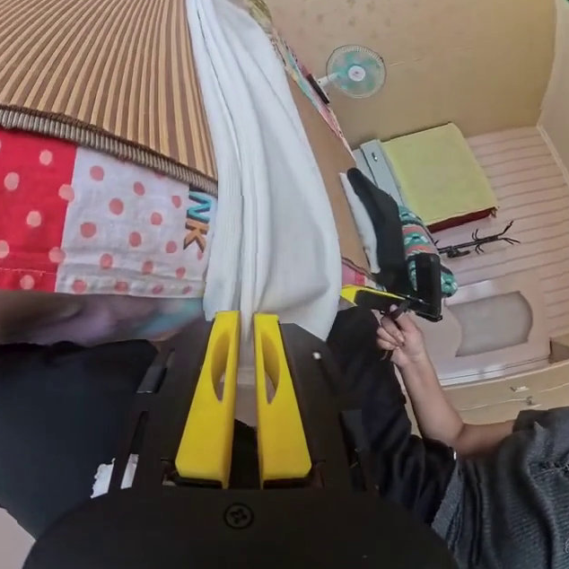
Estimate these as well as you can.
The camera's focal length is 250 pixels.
The point at (x=412, y=162) or the point at (x=164, y=272), farther from camera?
A) the point at (x=412, y=162) B) the point at (x=164, y=272)
A)
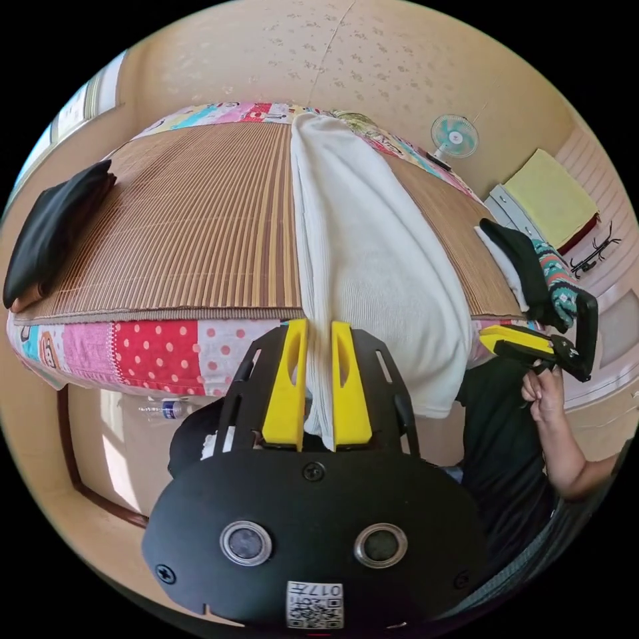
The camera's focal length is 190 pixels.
The point at (x=259, y=303) or the point at (x=287, y=205), farther from camera?
A) the point at (x=287, y=205) B) the point at (x=259, y=303)
A)
